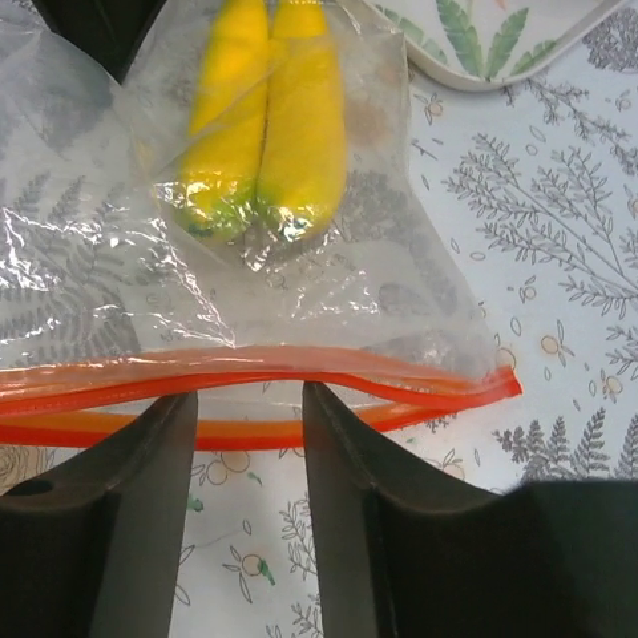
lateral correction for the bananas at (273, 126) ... Right 1 centimeter
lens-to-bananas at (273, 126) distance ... 24 centimeters
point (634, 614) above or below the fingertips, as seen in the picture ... Below
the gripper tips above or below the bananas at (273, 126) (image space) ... Below
